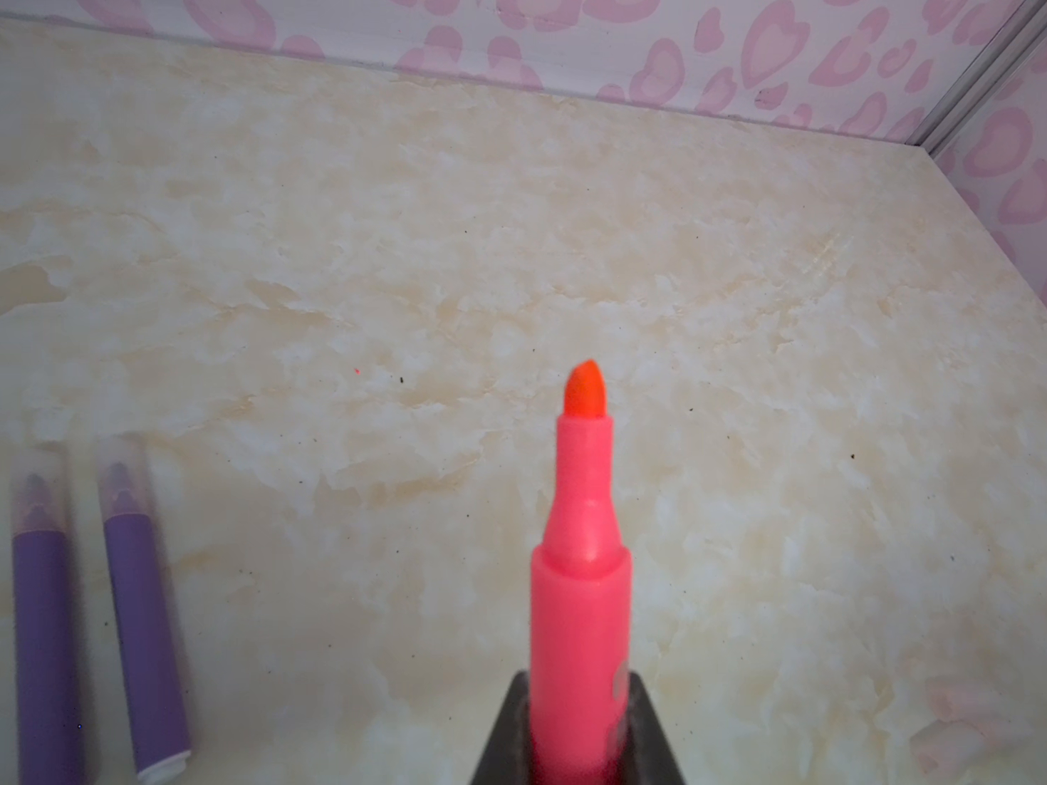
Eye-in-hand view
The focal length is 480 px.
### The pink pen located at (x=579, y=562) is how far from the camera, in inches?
2.5

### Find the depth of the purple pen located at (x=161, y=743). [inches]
6.8

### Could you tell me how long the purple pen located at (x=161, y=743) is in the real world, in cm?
14.0

